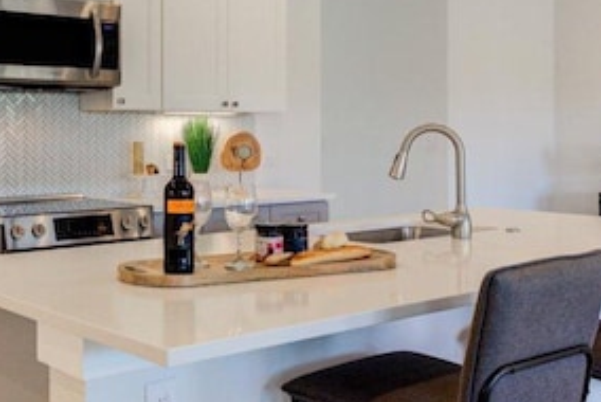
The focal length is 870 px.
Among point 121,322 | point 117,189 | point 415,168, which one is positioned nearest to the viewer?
point 121,322

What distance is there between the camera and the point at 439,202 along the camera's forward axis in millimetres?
6856

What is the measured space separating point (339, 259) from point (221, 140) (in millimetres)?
2927

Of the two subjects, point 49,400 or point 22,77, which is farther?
point 22,77

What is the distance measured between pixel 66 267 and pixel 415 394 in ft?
2.87

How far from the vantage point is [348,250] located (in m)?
2.28

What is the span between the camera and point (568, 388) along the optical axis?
1.98 meters

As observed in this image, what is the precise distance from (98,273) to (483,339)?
0.89m

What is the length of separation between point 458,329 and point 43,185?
7.76 ft

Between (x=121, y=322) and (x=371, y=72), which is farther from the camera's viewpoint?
(x=371, y=72)

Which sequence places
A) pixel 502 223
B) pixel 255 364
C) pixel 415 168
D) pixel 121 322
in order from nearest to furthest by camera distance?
pixel 121 322, pixel 255 364, pixel 502 223, pixel 415 168

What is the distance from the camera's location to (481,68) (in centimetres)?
700

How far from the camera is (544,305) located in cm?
183

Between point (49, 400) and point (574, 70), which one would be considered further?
point (574, 70)

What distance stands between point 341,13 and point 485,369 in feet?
20.6

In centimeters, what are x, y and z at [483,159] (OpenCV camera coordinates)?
(139, -33, 702)

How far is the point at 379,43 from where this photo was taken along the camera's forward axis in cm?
727

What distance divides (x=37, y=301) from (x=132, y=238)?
2078 mm

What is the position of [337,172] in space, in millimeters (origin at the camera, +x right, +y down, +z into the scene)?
(307, -255, 7745)

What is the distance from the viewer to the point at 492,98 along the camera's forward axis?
23.3ft

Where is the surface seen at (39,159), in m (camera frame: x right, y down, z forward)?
(-1.30, -0.20, 4.17)

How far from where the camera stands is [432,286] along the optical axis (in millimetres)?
2036

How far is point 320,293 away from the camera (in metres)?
1.92
